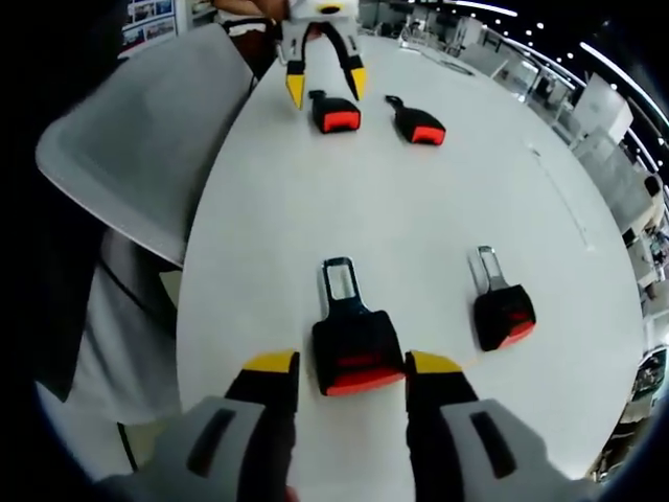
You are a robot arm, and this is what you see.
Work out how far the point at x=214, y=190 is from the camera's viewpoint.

18.8 cm or so.

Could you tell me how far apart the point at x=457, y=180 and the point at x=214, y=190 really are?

Looks like 26.2 cm.

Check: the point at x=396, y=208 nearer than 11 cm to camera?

no

